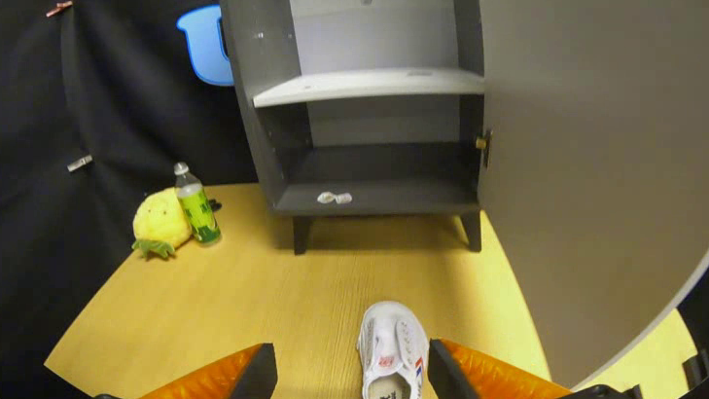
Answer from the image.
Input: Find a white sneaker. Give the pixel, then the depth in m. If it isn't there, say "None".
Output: 392,375, 0.29 meters
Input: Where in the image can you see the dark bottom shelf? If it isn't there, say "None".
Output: 383,193
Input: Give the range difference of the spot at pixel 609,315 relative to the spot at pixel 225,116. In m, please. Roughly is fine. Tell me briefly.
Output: Looks like -0.65 meters.
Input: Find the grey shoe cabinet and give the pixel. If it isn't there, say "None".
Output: 364,47
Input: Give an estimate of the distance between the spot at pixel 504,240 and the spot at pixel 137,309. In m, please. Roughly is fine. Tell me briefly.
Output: ~0.64 meters
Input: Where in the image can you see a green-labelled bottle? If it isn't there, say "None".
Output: 197,204
